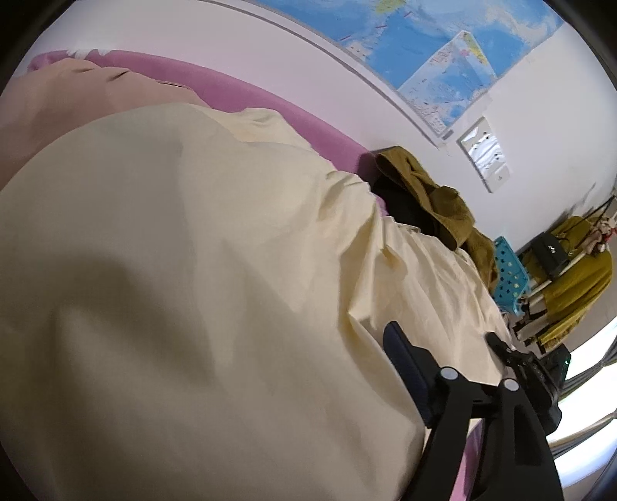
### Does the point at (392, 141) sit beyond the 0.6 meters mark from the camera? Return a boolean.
false

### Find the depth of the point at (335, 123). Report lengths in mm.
around 329 millimeters

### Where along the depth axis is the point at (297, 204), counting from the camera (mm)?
around 126 millimeters

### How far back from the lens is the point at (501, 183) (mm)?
around 471 millimeters

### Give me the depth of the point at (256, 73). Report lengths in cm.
around 23.8 centimeters

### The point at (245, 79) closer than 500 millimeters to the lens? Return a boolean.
true

